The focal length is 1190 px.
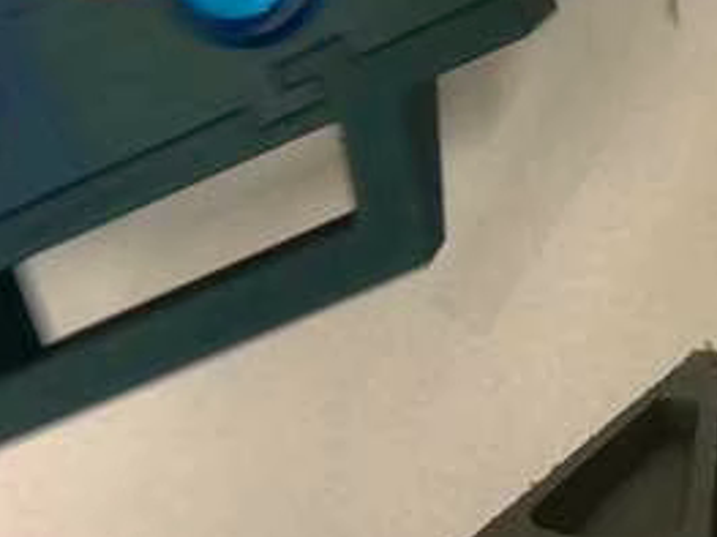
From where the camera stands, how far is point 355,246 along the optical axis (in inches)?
11.00

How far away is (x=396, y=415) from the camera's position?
1.257 feet

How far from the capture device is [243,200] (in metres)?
0.375

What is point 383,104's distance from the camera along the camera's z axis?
269 mm

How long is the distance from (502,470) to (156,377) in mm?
127

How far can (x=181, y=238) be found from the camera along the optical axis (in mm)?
383

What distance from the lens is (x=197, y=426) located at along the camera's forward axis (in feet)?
1.311

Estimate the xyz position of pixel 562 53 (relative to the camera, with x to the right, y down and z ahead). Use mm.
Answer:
(59, -63, 339)

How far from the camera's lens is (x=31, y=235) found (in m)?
0.294

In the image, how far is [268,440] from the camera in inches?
15.57

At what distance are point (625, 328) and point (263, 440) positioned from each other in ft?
0.396

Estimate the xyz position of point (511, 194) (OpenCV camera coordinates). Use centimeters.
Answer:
(4.6, -2.2, 35.5)

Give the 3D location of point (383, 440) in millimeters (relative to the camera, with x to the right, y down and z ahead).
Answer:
(10, 54, 386)

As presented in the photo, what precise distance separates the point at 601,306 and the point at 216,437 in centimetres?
13.0

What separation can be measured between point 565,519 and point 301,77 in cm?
19.2

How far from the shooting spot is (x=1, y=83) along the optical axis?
0.286 metres
